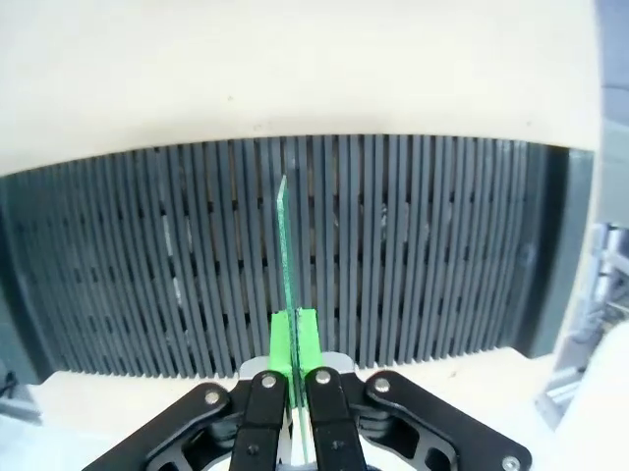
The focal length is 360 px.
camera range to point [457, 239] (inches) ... 9.3
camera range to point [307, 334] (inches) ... 5.1
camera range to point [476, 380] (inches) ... 12.4
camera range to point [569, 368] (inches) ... 58.5
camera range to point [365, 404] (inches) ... 3.8
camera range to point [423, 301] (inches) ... 10.0
